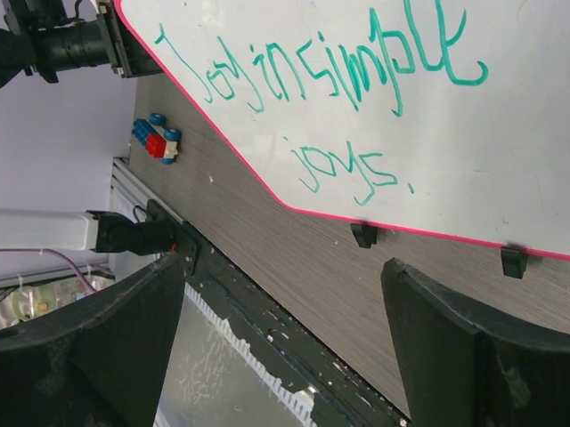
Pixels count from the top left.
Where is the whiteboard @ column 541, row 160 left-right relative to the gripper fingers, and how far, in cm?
14.1 cm to the right to line up with the whiteboard @ column 541, row 160.
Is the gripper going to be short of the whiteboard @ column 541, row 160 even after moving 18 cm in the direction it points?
No
